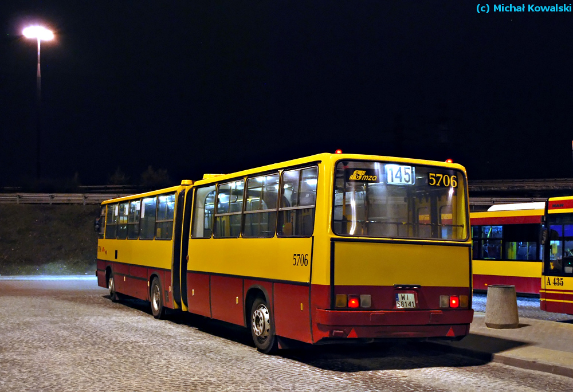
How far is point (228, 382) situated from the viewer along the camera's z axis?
862 cm

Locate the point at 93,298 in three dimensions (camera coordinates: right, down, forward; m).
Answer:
(-5.73, 3.04, 22.00)

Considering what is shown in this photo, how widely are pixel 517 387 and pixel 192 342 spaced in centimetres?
570

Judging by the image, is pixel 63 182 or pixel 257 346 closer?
pixel 257 346

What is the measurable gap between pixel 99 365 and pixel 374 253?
396cm

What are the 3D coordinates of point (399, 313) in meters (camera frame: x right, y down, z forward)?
(1.52, 1.58, 10.00)

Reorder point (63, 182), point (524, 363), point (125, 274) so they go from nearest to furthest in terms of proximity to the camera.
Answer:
1. point (524, 363)
2. point (125, 274)
3. point (63, 182)

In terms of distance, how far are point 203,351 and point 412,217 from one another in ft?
12.4

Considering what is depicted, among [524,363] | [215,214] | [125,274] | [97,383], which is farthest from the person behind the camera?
[125,274]

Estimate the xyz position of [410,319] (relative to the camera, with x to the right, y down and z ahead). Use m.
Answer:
(1.69, 1.68, 10.08)

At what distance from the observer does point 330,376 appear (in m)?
9.24

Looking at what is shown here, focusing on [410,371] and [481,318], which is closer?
[410,371]

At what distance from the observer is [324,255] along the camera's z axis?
9703 mm

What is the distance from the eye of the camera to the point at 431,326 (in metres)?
10.3

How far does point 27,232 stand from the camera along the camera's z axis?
4672cm

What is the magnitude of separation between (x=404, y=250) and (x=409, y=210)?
0.63 meters

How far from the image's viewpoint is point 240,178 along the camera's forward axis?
12656 millimetres

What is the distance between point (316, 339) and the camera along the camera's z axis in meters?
9.80

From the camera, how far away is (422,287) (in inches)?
405

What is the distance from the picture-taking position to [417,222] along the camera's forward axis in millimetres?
10555

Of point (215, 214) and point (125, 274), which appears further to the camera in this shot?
point (125, 274)

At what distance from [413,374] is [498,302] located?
5235mm

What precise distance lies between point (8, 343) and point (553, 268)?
11.3m
